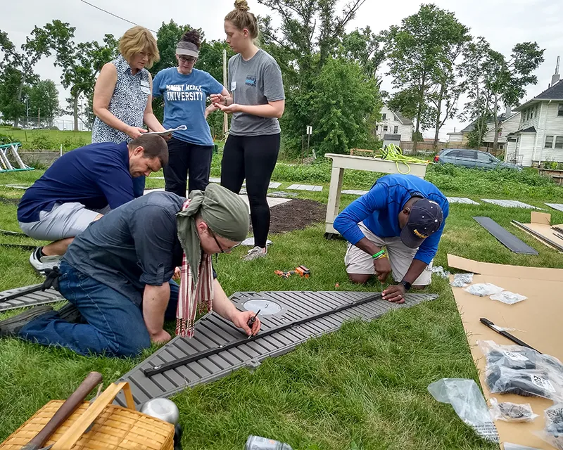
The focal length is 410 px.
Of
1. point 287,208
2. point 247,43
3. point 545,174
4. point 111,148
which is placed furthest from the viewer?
point 545,174

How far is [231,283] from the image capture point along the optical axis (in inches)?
114

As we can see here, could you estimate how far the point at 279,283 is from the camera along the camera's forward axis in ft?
9.89

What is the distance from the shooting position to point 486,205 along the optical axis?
7.35 metres

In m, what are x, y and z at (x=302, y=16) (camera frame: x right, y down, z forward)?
(1.37, -13.28, 26.12)

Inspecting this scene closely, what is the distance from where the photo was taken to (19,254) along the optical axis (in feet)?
10.6

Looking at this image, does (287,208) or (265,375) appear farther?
(287,208)

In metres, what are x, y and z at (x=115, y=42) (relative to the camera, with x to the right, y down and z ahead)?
(-10.60, -11.63, 26.14)

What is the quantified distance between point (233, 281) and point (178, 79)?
6.09 ft

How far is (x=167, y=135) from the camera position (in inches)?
122

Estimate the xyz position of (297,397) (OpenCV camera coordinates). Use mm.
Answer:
(66, 725, 1722)

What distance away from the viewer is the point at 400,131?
182ft

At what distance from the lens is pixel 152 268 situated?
6.11 ft

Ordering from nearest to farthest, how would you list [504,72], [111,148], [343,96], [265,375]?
[265,375] → [111,148] → [343,96] → [504,72]

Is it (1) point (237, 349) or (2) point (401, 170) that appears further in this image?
(2) point (401, 170)

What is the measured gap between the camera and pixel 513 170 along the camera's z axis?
14234 millimetres

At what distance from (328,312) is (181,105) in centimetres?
219

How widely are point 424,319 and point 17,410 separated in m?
2.14

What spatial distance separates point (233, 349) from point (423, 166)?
8.99ft

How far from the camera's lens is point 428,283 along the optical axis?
319 cm

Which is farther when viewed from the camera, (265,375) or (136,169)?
(136,169)

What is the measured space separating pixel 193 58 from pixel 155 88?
44 cm

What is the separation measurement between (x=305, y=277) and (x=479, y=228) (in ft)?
11.1
